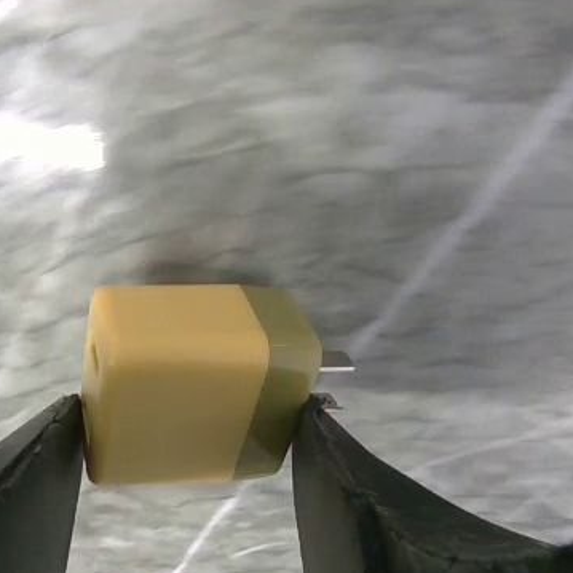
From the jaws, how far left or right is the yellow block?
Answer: 0.3 cm right
